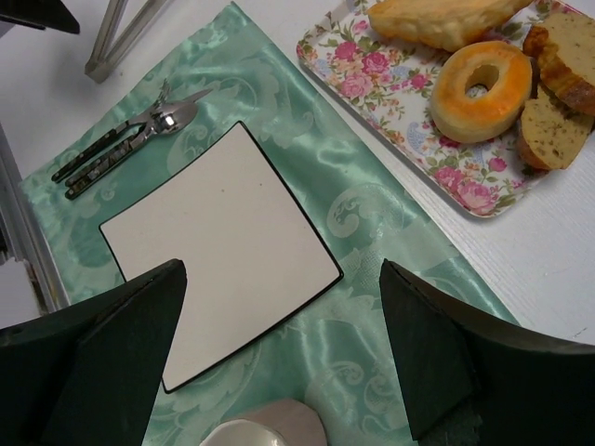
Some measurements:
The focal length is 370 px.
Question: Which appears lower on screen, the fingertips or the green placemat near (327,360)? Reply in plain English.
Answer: In the image, the green placemat near (327,360) appears lower than the fingertips.

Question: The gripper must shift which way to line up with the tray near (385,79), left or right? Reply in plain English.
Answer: Confirmed: right.

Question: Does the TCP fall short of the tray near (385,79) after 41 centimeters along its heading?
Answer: no

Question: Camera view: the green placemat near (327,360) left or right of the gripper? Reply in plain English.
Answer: I'm going with right.

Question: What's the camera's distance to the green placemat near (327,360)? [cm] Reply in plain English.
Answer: Its depth is about 34.3 centimeters.

